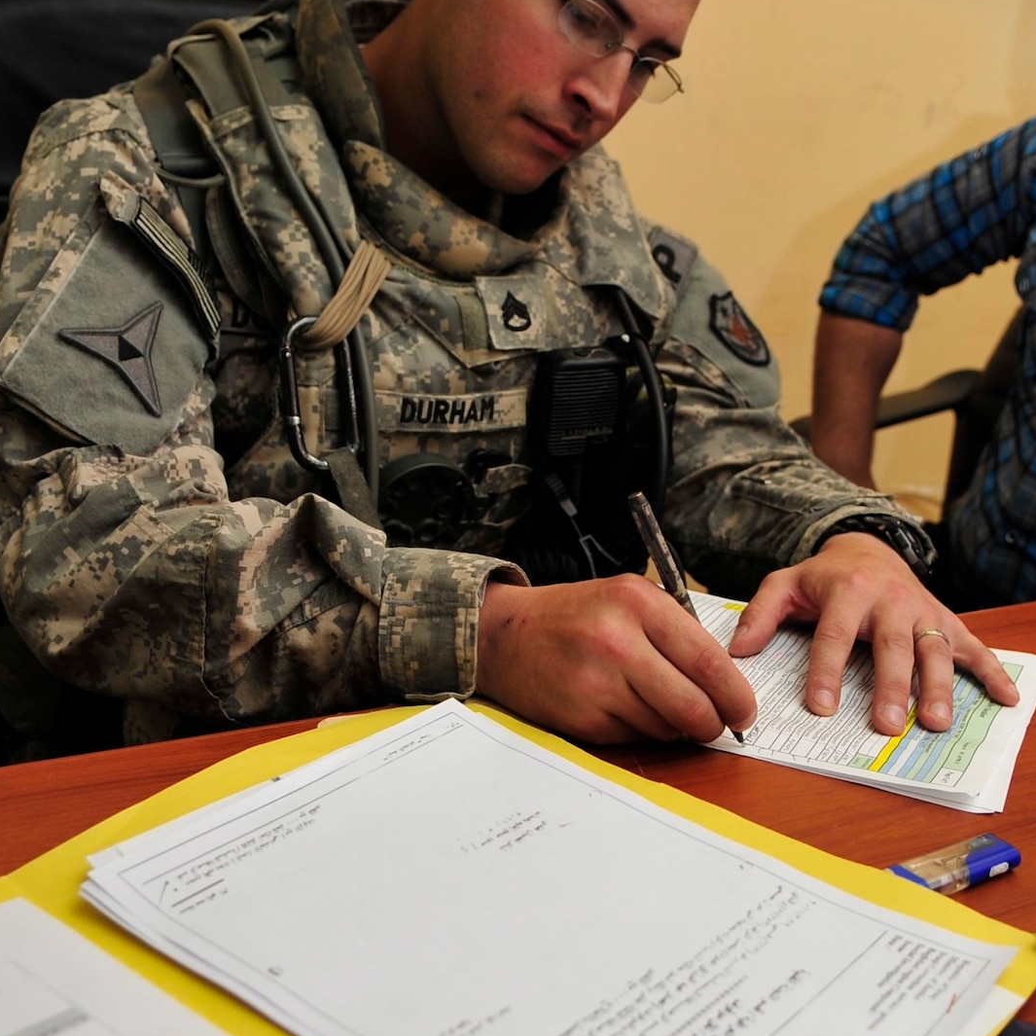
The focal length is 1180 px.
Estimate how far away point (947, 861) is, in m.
0.58
